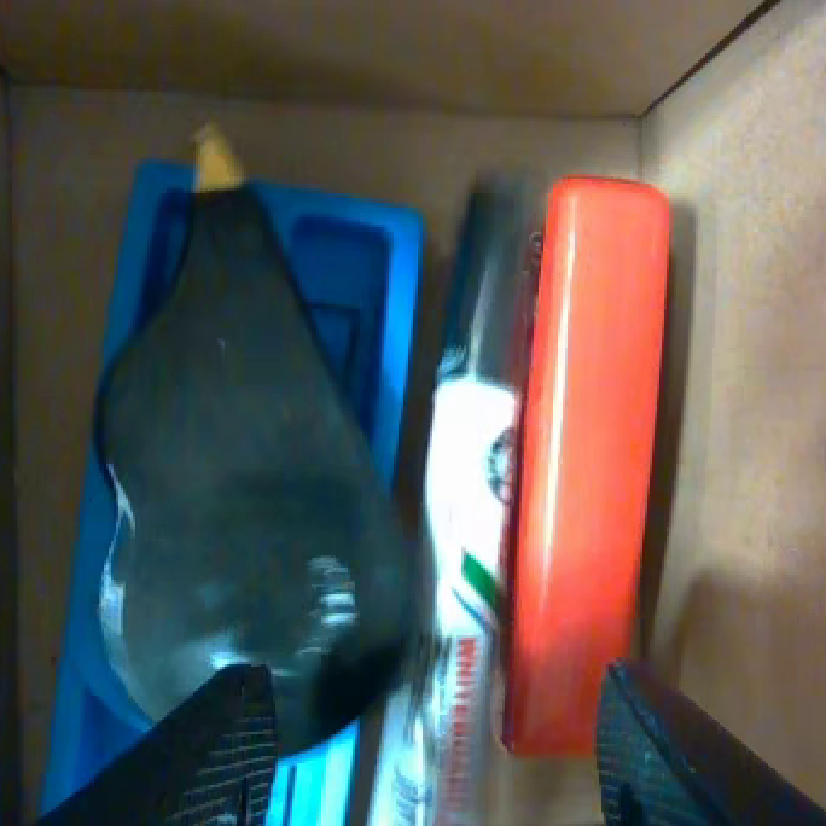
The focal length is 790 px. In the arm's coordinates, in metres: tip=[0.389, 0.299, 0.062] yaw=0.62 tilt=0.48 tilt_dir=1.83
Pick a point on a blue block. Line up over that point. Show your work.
Blue block: pixel (348, 237)
Going straight down, the gripper lands at: (399, 662)
Offset right in the picture ~ -0.006 m
Offset up in the picture ~ 0.071 m
Picture right, in the arm's axes = (cos(yaw), sin(yaw)) = (cos(0.62), sin(0.62)) = (0.814, 0.581)
Picture up, in the arm's axes = (-sin(yaw), cos(yaw)) = (-0.581, 0.814)
Move = offset right * picture right + offset up * picture up = -0.006 * (0.814, 0.581) + 0.071 * (-0.581, 0.814) = (-0.046, 0.054) m
Goal = tip + move = (0.389, 0.299) + (-0.046, 0.054) = (0.343, 0.353) m
Distance to move = sqrt((-0.046)**2 + 0.054**2) = 0.071 m
Lined up before moving (within 0.02 m)? 0.071 >= 0.02, so no
